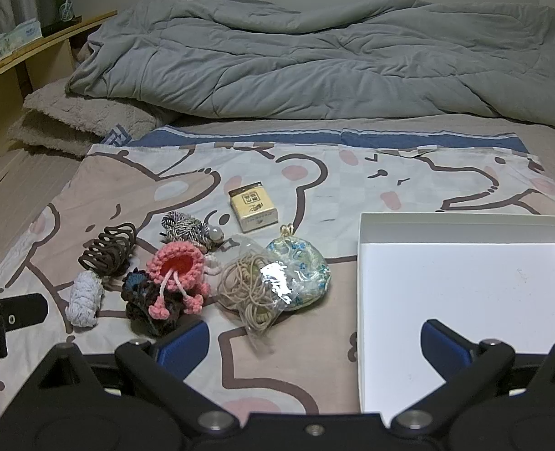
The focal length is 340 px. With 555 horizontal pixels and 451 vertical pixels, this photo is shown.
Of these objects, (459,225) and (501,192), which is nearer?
(459,225)

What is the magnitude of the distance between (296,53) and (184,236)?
62.3 centimetres

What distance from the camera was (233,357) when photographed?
32.8 centimetres

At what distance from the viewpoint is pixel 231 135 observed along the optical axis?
724mm

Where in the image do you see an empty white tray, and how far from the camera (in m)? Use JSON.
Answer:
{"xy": [484, 287], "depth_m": 0.347}

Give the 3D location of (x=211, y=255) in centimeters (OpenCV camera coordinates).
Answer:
(-8.9, 3.9, 45.0)

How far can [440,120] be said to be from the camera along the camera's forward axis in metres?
0.710

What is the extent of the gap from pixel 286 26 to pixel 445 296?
3.017 ft

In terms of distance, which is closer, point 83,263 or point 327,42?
point 83,263

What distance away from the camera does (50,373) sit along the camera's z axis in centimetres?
6.9

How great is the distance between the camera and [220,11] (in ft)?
2.952

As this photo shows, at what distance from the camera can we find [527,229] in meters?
0.376

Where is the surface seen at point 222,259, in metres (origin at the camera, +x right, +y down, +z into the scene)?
(-0.073, 0.045, 0.442)

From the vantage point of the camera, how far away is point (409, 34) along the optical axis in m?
0.844

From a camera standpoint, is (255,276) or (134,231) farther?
(134,231)

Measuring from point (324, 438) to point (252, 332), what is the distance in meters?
0.311

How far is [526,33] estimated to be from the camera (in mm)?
756

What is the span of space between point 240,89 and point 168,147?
235 mm
